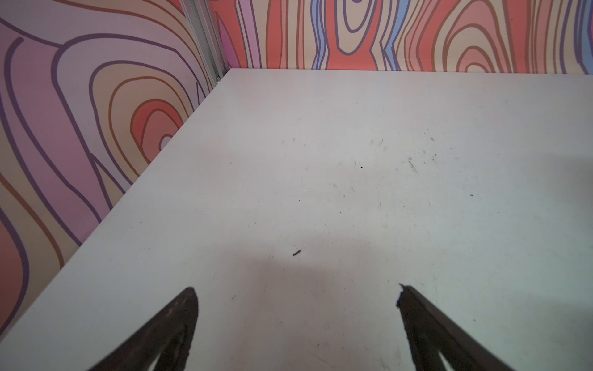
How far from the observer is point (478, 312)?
13.9 centimetres

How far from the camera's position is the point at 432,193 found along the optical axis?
0.653 feet

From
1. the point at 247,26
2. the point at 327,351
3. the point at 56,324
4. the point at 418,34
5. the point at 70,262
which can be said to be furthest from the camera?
the point at 247,26

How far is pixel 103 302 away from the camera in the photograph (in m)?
0.163

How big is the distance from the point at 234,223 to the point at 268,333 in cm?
9.0

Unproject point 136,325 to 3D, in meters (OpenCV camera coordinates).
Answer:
(-0.118, 0.098, 0.151)

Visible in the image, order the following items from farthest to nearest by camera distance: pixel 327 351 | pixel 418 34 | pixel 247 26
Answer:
pixel 247 26, pixel 418 34, pixel 327 351

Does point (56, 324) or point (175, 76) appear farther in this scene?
point (175, 76)

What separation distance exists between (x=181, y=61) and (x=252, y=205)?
0.316 m

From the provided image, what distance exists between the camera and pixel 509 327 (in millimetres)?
134

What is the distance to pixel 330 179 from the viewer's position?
21.9cm

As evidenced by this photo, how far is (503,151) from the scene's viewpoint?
0.224 m

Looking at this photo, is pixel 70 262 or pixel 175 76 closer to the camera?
pixel 70 262

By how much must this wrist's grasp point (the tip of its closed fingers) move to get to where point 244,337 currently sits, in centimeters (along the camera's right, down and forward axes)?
(-3.6, 4.9, 4.8)

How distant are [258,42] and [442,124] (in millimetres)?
350

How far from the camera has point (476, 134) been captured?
24.2 cm

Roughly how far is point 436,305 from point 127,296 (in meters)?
0.233

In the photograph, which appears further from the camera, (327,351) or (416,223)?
(416,223)

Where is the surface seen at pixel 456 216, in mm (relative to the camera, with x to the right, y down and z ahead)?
(139, 28, 182)

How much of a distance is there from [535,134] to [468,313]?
8.83 inches

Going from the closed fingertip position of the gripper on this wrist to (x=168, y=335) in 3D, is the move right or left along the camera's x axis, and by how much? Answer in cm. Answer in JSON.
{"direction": "left", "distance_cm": 4.6}

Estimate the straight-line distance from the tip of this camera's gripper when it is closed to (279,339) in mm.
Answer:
68

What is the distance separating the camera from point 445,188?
0.659 feet

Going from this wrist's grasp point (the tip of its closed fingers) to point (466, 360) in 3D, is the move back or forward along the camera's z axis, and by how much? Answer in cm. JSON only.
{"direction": "back", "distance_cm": 3.5}

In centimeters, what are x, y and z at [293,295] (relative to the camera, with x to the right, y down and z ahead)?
(-0.3, 7.9, 15.5)

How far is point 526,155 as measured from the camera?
0.217 m

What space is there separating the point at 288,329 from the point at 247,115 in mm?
256
